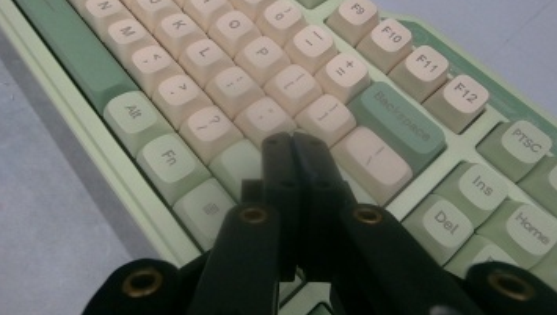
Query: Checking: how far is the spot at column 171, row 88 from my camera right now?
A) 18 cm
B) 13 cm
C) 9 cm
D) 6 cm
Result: B
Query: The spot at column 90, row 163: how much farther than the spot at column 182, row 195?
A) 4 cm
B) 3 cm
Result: B
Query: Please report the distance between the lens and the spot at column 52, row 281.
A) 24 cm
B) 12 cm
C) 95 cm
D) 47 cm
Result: B
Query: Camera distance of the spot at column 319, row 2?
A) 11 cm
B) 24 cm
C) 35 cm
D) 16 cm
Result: D
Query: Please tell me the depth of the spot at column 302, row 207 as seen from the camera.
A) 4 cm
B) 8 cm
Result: B
